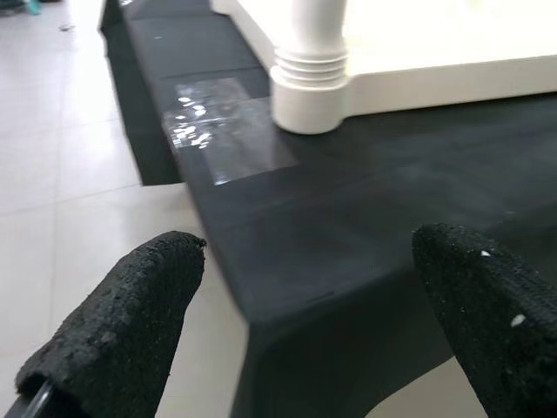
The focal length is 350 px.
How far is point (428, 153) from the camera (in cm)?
22.5
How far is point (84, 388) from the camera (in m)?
0.052
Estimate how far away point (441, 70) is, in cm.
26.1
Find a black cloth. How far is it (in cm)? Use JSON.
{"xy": [493, 302], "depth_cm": 6.6}
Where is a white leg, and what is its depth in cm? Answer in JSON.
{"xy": [308, 74], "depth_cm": 21.7}
